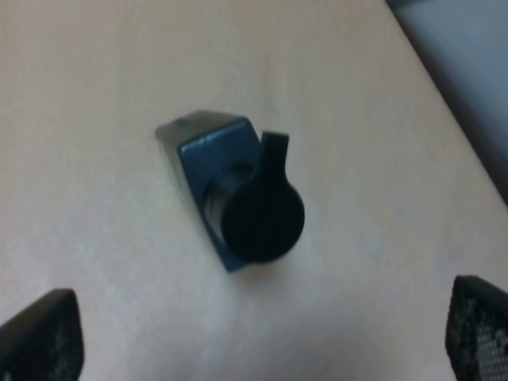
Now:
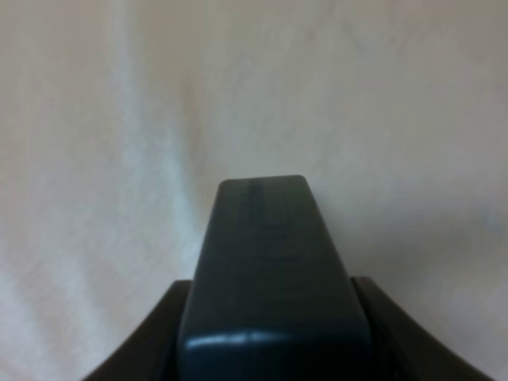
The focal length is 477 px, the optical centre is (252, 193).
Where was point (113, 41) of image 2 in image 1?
[107, 86]
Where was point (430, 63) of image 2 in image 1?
[333, 113]
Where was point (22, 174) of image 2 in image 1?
[27, 182]
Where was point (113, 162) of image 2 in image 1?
[101, 175]
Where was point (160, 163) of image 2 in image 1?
[137, 177]
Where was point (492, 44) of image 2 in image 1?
[375, 102]
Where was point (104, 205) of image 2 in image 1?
[90, 209]
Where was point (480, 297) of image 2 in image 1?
[378, 291]
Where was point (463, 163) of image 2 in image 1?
[360, 185]
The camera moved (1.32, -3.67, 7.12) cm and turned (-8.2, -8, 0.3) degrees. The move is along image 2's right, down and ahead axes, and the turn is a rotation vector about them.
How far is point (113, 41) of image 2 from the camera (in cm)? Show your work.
In image 1: (107, 86)
Lens distortion: small
With the camera's turn undone = (107, 86) rotated by (8.2, 8, -0.3) degrees = (172, 17)
Shift in x = 172 - 113 = 59 px
Pixels from centre = 172 - 252 = -80 px
Depth = (focal length * move right - pixels from centre * move ahead) / shift = (477 * 1.32 - (-80) * 7.12) / 59 = (629.64 - (-569.6)) / 59 = 1199.24 / 59 = 20.3 cm
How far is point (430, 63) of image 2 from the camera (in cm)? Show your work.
In image 1: (333, 113)
Lens distortion: small
With the camera's turn undone = (333, 113) rotated by (8.2, 8, -0.3) degrees = (407, 36)
Shift in y = 36 - 63 = -27 px
Pixels from centre = 36 - 193 = -157 px
Depth = (focal length * move down - pixels from centre * move ahead) / shift = (477 * (-3.67) - (-157) * 7.12) / (-27) = (-1750.59 - (-1117.84)) / (-27) = -632.75 / (-27) = 23.4 cm
